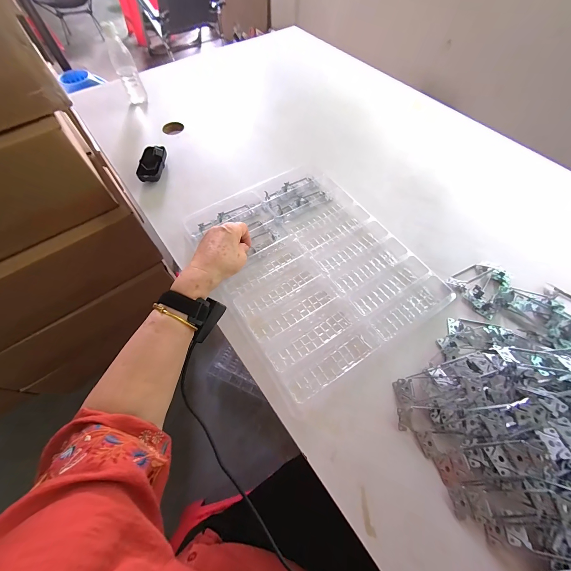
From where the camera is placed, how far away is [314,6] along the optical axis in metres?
1.68

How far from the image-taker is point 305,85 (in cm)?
83.3

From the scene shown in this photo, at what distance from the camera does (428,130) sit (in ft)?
2.38

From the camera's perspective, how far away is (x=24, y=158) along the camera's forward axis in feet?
1.69

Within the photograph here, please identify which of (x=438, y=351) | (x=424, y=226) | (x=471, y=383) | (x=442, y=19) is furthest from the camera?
(x=442, y=19)

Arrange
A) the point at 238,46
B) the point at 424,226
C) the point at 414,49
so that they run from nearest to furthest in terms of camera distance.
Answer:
the point at 424,226, the point at 238,46, the point at 414,49

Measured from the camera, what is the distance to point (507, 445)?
33.1 cm

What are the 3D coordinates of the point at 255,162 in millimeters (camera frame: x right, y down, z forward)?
(-81, -331, 699)

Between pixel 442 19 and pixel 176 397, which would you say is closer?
pixel 176 397

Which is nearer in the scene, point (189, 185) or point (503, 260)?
point (503, 260)

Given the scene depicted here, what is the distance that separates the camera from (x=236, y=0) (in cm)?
184.1

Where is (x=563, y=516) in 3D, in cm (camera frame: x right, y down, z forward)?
(31.6, 26.3, 29.6)

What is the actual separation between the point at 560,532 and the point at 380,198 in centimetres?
61.0

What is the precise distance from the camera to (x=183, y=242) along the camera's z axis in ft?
1.78

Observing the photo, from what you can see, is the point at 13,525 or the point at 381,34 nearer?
the point at 13,525

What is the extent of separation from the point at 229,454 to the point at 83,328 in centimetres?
74.3

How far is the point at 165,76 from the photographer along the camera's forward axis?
806mm

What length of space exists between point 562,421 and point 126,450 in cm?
51.2

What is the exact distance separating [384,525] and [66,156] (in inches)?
33.36

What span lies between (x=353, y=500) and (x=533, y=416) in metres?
0.26

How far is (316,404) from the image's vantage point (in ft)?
1.29

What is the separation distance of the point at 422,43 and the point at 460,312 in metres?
1.50

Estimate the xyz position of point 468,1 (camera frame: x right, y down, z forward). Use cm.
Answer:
(75.6, -117.3, 107.6)
